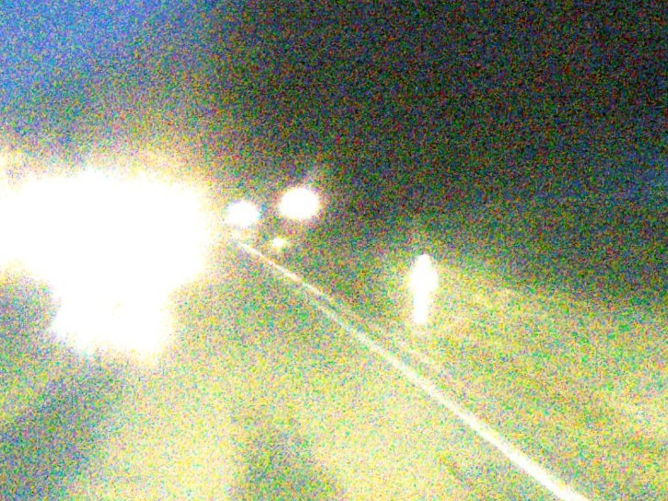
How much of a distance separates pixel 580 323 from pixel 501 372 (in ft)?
4.17

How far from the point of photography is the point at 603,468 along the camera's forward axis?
9.38m

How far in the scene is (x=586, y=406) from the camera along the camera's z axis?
1177cm

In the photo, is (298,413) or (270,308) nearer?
(298,413)

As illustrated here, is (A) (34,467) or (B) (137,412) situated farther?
(B) (137,412)

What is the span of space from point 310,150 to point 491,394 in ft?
154

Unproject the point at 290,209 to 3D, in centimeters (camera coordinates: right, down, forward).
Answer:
(-176, -159, 6028)

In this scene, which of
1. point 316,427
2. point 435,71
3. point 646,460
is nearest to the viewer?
point 646,460

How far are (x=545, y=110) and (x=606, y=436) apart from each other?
58.7ft

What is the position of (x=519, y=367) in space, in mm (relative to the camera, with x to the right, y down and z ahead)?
(1823, 1105, 14844)

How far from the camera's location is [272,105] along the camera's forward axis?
197ft

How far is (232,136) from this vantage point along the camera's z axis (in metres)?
60.0

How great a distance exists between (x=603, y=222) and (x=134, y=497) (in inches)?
239

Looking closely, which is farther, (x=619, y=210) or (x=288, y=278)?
(x=288, y=278)

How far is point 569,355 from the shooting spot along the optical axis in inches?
541

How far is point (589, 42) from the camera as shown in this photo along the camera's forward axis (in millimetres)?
23417

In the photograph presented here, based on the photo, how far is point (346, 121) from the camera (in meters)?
60.2

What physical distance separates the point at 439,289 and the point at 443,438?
36.3ft

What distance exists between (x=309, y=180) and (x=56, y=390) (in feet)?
154

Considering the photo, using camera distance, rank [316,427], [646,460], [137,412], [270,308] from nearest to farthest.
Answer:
[646,460], [316,427], [137,412], [270,308]

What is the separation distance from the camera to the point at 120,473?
8963 mm

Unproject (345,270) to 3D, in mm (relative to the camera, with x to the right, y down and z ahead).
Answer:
(478, 751, 60367)

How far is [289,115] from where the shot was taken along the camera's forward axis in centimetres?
6003
